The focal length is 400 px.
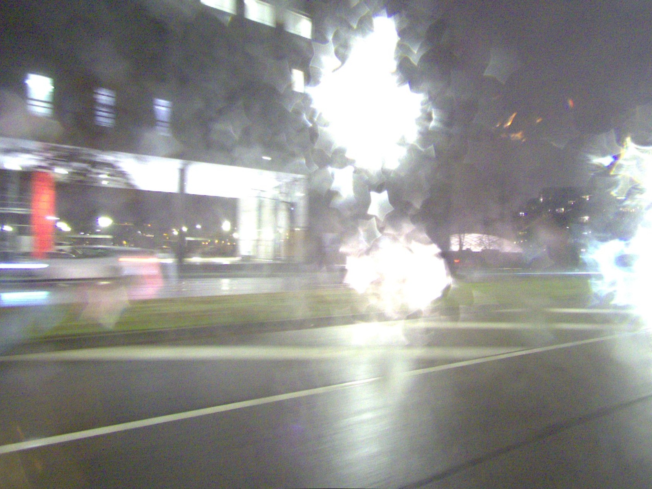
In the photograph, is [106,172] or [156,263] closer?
[156,263]

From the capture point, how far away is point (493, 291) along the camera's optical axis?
1154 centimetres

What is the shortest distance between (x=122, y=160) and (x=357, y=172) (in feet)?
49.4

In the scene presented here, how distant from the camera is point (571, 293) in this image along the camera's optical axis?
11.8 meters

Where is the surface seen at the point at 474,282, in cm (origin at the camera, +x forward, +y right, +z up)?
(1386, 520, -129)

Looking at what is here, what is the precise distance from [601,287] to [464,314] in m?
8.25

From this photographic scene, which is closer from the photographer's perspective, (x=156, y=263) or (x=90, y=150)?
(x=156, y=263)

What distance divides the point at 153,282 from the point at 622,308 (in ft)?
53.1

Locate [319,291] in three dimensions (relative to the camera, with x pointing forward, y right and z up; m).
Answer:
(10.75, -0.17, -1.22)

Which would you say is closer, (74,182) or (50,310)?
(50,310)

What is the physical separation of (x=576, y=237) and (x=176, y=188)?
3703cm

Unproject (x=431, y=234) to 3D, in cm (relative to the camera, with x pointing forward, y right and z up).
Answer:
(3923, 1041, 96)

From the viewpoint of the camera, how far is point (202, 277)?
20.3m

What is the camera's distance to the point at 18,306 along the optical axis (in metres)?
7.60

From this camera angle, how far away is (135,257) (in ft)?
54.0

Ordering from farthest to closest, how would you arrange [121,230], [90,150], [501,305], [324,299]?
[121,230] → [90,150] → [501,305] → [324,299]

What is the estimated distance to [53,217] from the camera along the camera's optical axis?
33687 mm

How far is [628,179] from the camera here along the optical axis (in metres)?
43.7

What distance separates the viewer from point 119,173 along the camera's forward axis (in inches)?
760

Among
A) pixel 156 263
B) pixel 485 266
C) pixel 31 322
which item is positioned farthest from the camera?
pixel 485 266

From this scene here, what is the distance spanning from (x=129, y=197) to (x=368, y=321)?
58.1ft

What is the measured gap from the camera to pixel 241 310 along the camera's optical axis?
7.74m

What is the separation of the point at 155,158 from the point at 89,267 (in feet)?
47.6
